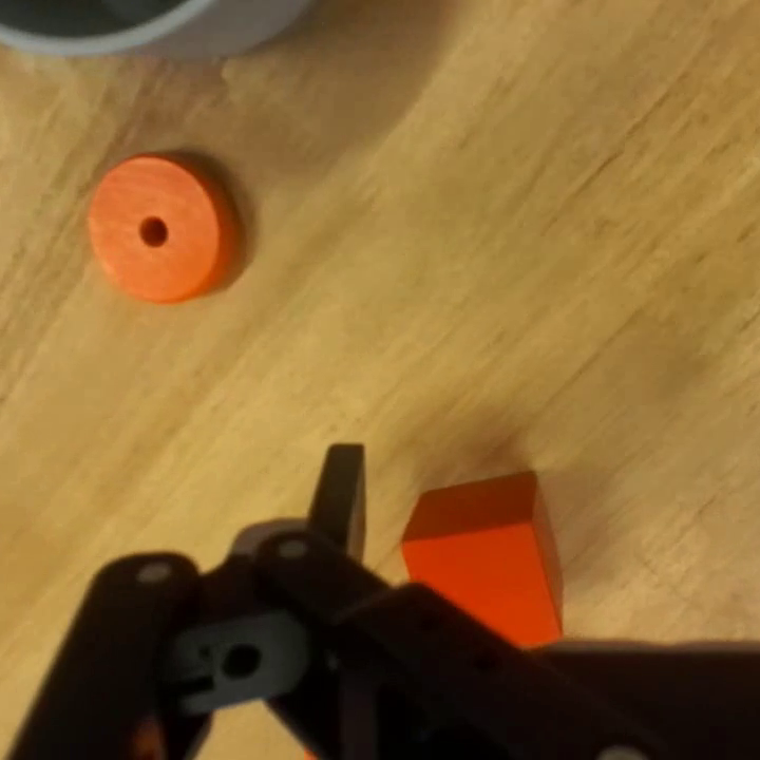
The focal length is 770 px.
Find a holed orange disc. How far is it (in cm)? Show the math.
Position in the image: (175, 236)
Edges: (144, 156), (185, 300)
Size in pixels = √((185 − 144)² + (300 − 156)²) = 150 px
Actual size ≈ 3.5 cm
Depth = focal length × actual size / size in pixels = 770 × 3.5 / 150 = 18.0 cm
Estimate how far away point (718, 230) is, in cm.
17.8
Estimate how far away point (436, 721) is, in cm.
8.1
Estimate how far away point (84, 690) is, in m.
0.086
